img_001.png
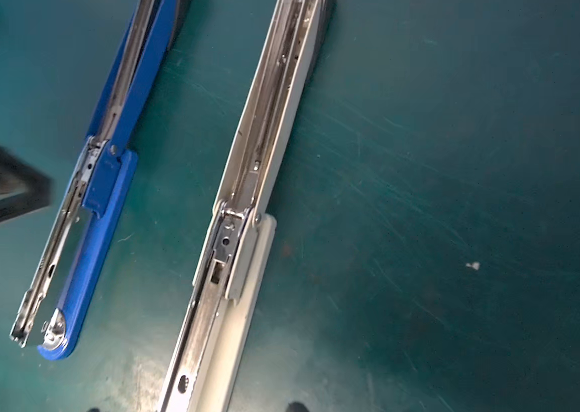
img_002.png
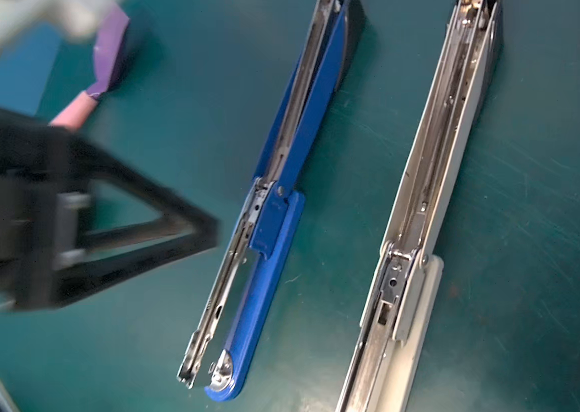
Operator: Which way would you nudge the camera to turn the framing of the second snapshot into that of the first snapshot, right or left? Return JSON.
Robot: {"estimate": "right"}
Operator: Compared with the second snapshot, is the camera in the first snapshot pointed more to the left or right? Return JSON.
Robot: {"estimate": "right"}
